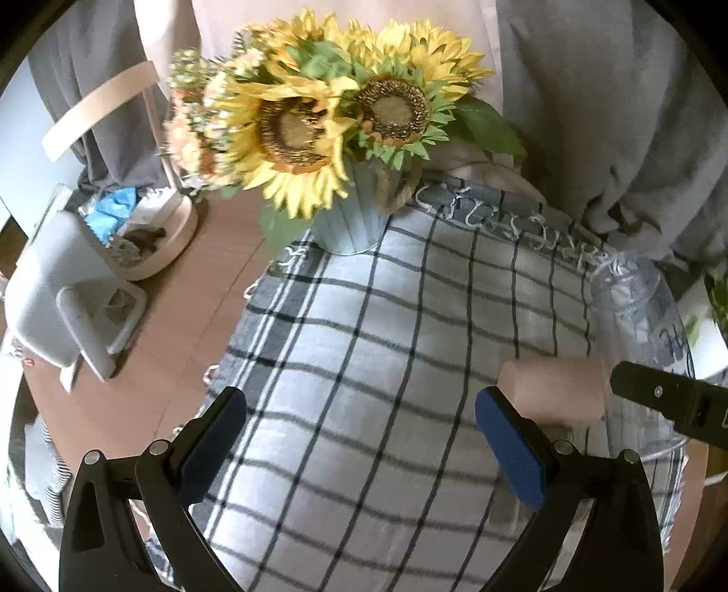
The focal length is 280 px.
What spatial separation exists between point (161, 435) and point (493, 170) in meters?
0.553

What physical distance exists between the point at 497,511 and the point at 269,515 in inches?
8.32

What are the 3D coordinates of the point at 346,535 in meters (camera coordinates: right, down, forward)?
(-0.013, 0.200, 0.187)

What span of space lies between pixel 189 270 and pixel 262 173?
0.845ft

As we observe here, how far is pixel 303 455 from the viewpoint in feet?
0.740

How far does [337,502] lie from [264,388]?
12.9 centimetres

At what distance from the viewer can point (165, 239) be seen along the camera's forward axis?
1.088 feet

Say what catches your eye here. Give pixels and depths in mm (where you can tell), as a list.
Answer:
- white stand (63, 301)
- round tray (154, 228): 332 mm
- checked cloth (364, 355): 274 mm

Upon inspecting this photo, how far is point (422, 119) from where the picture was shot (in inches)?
5.20

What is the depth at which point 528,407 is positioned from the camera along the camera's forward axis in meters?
0.194

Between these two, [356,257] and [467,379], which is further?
[356,257]

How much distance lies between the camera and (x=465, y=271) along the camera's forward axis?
32.4 cm

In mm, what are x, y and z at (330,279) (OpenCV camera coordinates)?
(-35, -34, 320)

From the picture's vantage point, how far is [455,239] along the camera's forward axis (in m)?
0.351

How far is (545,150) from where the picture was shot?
284mm

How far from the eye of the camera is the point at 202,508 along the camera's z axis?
0.625 ft

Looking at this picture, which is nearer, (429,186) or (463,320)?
(463,320)

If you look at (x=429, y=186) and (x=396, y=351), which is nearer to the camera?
(x=396, y=351)
